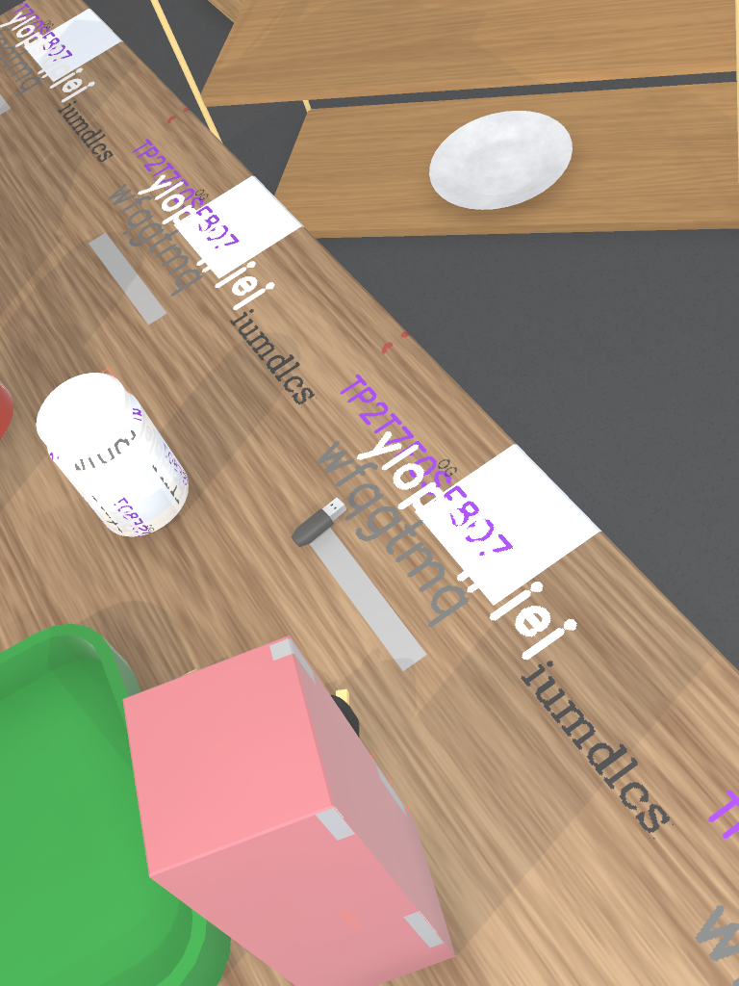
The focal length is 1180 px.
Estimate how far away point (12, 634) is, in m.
0.737
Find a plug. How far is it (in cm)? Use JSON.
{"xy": [318, 523], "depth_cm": 71.0}
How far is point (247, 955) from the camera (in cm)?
58.3
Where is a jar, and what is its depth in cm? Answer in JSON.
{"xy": [113, 454], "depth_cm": 68.8}
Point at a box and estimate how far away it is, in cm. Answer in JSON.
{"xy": [282, 822], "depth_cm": 39.9}
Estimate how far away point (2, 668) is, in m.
0.688
